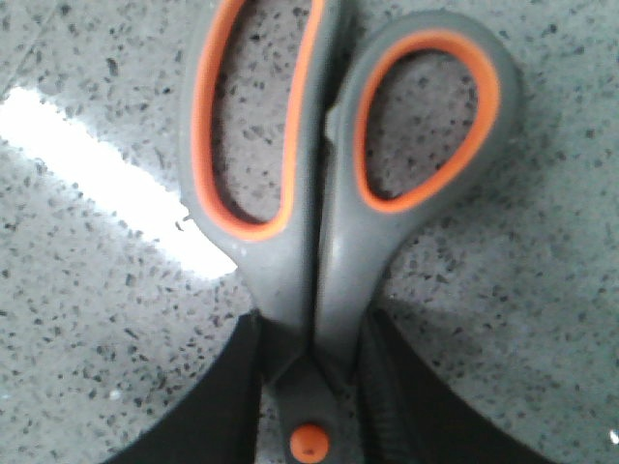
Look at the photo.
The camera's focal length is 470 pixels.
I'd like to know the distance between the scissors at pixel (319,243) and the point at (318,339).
24 mm
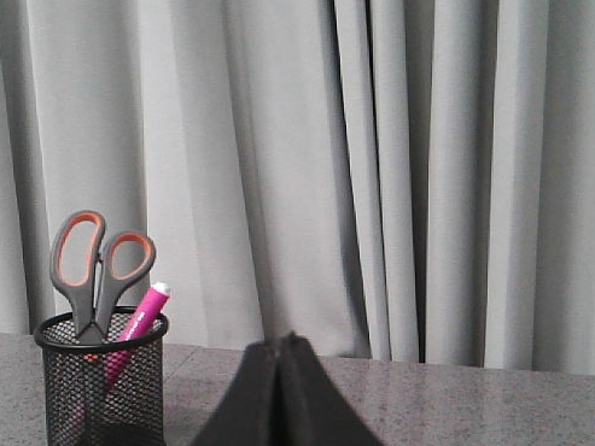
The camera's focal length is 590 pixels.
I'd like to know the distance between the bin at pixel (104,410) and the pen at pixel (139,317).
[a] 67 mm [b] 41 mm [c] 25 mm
[a]
